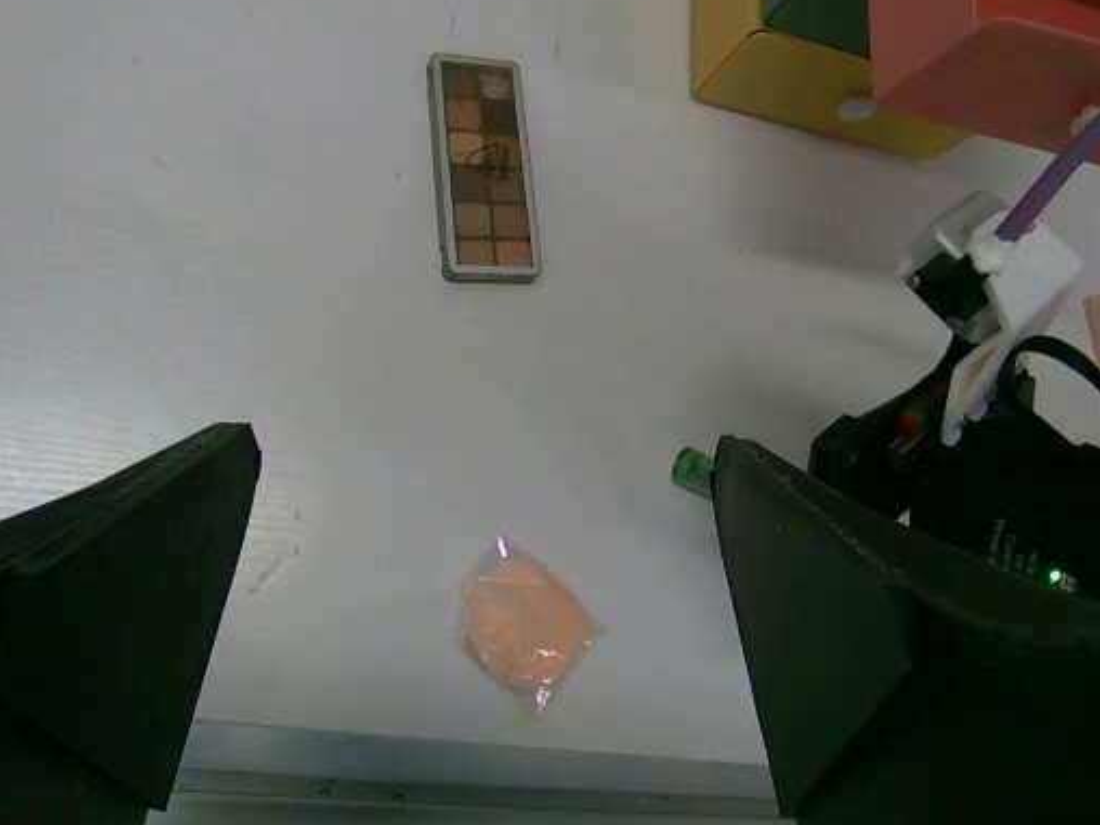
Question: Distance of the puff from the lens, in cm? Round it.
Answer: approximately 39 cm

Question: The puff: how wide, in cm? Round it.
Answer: approximately 6 cm

